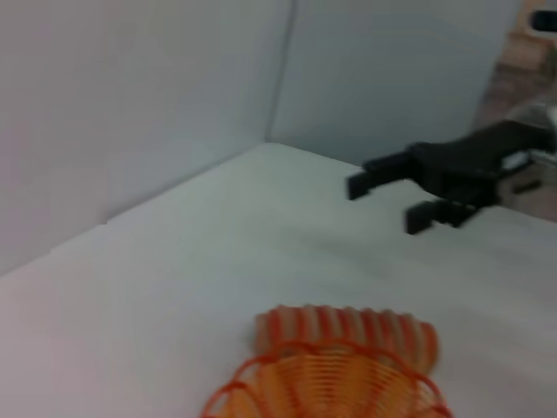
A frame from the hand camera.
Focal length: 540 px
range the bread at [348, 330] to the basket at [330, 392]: 5 cm
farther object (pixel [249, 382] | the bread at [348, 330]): the bread at [348, 330]
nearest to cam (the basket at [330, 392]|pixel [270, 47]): the basket at [330, 392]
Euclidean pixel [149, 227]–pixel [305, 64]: 41 cm
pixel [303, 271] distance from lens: 52 cm
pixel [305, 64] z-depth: 83 cm
